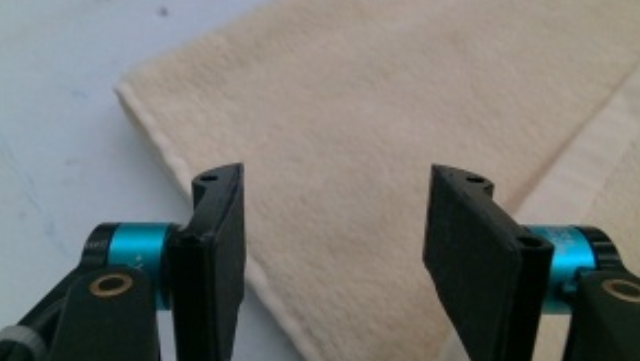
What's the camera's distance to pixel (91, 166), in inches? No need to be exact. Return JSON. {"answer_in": 7}
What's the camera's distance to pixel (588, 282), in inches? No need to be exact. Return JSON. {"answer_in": 3}
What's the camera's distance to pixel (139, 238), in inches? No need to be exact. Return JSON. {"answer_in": 3}
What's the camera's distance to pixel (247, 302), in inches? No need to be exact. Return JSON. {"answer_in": 6}
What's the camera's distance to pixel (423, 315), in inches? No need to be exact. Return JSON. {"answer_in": 6}
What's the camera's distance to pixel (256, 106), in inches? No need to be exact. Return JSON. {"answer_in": 8}
